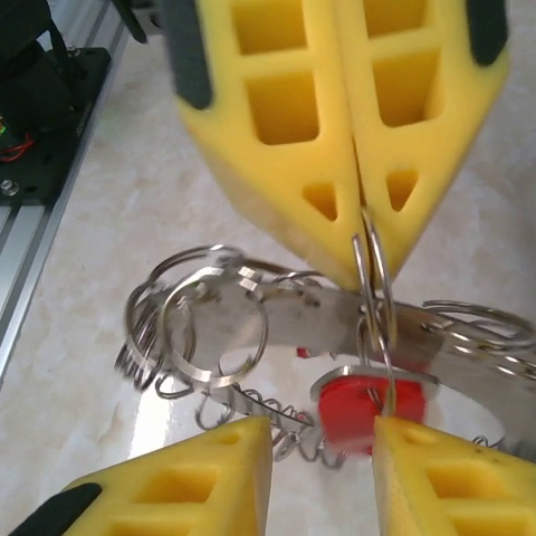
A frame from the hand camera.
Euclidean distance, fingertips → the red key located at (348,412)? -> 0.8 centimeters.
